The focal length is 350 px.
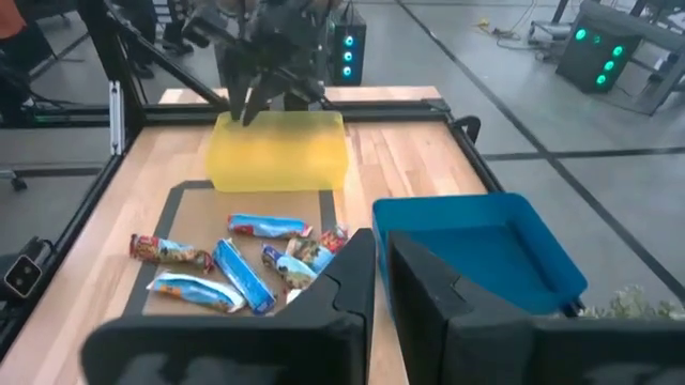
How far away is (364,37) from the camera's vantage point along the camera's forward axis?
2.638 metres

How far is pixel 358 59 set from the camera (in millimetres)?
2744

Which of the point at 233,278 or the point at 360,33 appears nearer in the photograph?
the point at 233,278

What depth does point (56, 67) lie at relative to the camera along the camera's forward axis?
2697 millimetres

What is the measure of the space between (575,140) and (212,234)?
2.701 metres

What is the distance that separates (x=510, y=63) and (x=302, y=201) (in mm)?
3563

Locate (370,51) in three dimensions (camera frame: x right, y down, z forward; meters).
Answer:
(0.300, -1.402, 3.480)

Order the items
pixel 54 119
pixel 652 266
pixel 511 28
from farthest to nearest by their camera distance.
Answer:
pixel 511 28 > pixel 652 266 > pixel 54 119

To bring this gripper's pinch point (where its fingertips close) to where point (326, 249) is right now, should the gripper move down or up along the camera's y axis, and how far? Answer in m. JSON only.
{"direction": "down", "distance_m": 0.067}

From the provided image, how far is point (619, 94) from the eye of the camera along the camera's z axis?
9.975 feet

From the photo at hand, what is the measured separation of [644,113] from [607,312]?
11.132 feet

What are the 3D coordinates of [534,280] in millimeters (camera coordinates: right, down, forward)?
(291, 135, 517)

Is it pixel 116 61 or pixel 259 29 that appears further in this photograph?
pixel 116 61

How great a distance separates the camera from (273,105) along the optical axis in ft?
2.514

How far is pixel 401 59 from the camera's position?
11.084 feet

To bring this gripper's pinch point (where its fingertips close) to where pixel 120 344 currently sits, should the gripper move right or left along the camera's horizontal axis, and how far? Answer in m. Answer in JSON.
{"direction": "left", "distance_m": 0.033}

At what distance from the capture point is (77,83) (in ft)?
8.292

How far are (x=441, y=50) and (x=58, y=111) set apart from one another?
11.594ft

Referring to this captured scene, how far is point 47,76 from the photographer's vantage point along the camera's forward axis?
8.487 ft

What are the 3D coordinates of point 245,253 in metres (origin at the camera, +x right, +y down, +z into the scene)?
(-0.147, 0.097, 0.531)

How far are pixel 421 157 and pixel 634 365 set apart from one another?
724 millimetres

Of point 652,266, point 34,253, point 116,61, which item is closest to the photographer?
point 34,253

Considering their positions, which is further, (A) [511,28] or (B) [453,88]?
(A) [511,28]

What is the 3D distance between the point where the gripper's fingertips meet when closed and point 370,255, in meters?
0.025

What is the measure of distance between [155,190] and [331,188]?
0.318 m

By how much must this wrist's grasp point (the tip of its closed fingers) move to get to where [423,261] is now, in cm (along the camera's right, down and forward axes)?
(0.9, -0.2, -2.8)

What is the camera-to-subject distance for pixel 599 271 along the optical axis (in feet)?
5.288
